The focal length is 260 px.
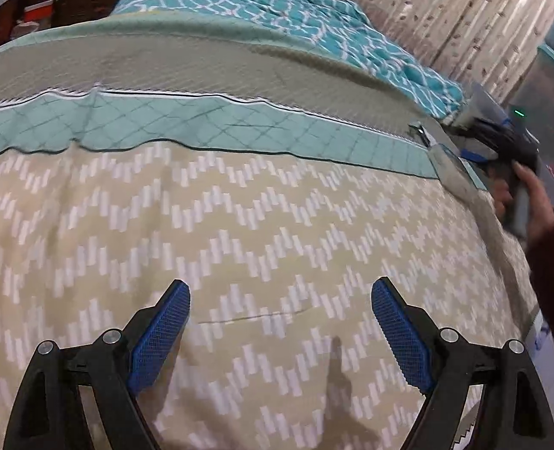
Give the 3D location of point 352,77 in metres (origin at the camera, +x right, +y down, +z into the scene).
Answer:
(0.158, -0.310, 0.473)

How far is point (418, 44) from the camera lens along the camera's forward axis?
114.7cm

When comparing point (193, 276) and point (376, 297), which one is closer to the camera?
point (376, 297)

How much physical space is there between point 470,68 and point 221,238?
158.8 centimetres

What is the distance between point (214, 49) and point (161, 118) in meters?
0.23

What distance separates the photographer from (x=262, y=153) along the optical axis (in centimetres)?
21.7

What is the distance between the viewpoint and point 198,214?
0.526ft

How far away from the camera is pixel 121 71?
22.0 centimetres

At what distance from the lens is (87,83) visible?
186 mm

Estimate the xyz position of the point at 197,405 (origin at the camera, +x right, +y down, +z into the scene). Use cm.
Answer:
(-3.9, 8.8, 10.1)

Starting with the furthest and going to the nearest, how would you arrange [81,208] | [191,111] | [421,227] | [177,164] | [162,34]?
[162,34]
[421,227]
[191,111]
[177,164]
[81,208]

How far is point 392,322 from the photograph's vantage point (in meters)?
0.09

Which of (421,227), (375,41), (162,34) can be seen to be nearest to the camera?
(421,227)

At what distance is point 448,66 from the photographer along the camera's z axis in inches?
41.38

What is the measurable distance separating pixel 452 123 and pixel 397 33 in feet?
3.51

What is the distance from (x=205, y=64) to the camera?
290 mm

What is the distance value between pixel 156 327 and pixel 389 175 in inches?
11.37

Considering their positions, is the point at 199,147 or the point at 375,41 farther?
the point at 375,41

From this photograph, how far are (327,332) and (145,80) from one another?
287mm

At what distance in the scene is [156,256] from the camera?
13.4 centimetres

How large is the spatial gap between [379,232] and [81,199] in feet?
0.76

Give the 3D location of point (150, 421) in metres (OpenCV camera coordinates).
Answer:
(-0.060, 0.093, 0.087)
